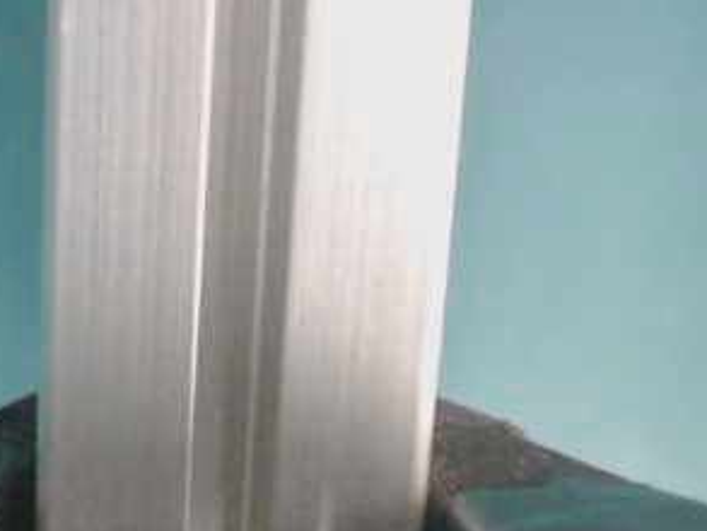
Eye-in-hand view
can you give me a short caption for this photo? a blurry close-up of a silvery metal bar in front of a teal background.
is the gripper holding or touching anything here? no gripper can be made out
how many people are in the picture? there are no people in it.
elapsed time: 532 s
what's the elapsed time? 532 s
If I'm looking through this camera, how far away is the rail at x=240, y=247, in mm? 119 millimetres
